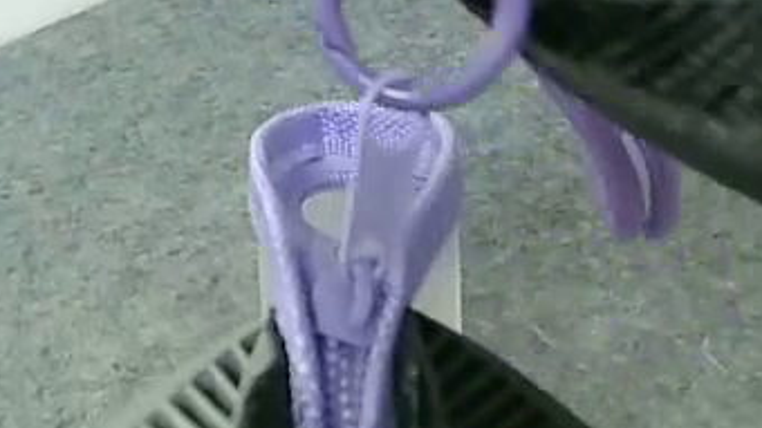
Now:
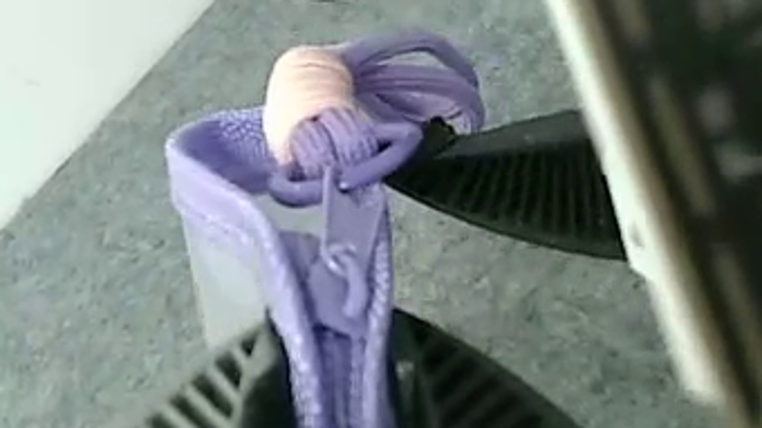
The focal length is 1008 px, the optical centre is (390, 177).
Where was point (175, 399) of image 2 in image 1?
on the gripper
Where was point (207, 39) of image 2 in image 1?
[155, 5]
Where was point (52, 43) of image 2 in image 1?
out of view
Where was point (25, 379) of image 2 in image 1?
out of view
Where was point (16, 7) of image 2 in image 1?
out of view
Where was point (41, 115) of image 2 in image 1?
out of view
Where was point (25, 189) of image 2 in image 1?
out of view
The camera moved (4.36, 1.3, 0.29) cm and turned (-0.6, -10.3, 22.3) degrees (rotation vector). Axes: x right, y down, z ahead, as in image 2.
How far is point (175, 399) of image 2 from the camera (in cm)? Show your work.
In image 1: it moves with the camera, so can't triangulate
Depth ~ 11.0 cm
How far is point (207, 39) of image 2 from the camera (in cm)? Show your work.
In image 1: (155, 5)
Lens distortion: small
Without the rotation = (155, 5) rotated by (0.6, 10.3, -22.3) degrees = (288, 65)
Disparity in x = 288 - 207 = 81 px
Pixels from centre = 288 - 390 = -102 px
Depth = (focal length * move right - pixels from centre * move ahead) / disparity = (1008 * 4.36 - (-102) * 0.29) / 81 = (4394.88 - (-29.58)) / 81 = 4424.46 / 81 = 54.6 cm
